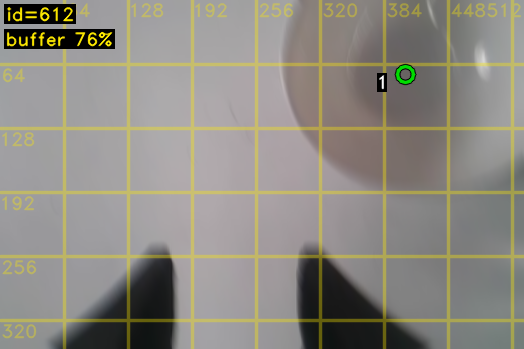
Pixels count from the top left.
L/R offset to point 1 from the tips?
8.9 cm to the right.
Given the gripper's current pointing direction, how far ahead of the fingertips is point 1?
13.3 cm.
